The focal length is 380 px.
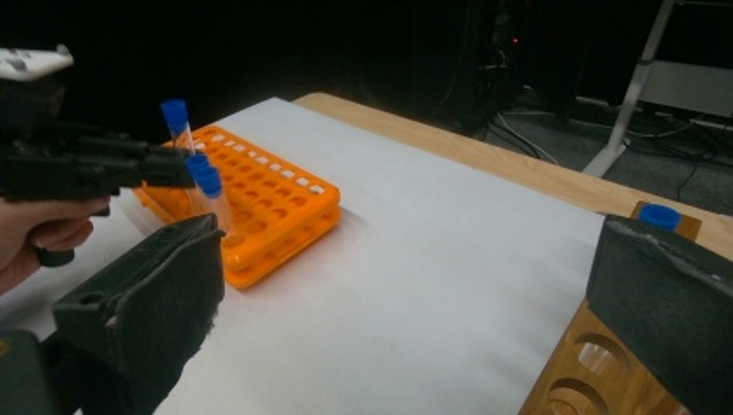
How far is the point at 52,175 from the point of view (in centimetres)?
24.2

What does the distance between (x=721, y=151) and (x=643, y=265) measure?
6.688 feet

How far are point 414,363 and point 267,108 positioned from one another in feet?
1.67

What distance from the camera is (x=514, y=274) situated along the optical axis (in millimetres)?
320

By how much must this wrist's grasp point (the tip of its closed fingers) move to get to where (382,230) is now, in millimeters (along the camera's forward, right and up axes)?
(262, 8, -17)

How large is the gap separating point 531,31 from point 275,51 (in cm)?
130.7

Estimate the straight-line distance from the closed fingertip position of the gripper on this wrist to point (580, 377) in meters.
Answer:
0.12

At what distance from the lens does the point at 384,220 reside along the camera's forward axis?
0.39 m

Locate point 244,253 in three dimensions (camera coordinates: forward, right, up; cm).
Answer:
(29.6, -9.5, -3.7)

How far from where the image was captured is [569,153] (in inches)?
64.11

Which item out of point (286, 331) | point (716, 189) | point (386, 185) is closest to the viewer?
point (286, 331)

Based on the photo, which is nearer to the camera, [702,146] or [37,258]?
[37,258]

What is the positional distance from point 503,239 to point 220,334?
261 millimetres

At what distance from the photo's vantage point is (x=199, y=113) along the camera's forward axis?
120.5 centimetres

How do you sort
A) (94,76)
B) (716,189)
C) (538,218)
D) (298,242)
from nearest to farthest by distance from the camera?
(298,242)
(538,218)
(94,76)
(716,189)

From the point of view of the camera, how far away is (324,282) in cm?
32.8

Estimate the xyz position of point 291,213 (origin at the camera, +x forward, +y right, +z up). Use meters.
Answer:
(0.328, -0.065, -0.006)

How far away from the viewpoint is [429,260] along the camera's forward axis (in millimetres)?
340

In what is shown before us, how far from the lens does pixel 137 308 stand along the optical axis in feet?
0.20

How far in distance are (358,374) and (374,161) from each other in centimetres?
28.1

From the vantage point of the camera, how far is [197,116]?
1.21m

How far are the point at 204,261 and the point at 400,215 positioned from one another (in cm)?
32.0

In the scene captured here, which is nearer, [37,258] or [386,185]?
[37,258]

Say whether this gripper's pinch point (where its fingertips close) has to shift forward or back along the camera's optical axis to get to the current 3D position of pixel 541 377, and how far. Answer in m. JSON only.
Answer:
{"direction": "forward", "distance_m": 0.055}

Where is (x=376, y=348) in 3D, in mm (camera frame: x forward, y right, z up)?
(275, 8, -104)

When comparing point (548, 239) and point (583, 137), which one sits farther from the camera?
point (583, 137)

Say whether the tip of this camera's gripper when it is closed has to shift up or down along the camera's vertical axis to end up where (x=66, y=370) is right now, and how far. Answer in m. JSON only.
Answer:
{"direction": "down", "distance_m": 0.018}
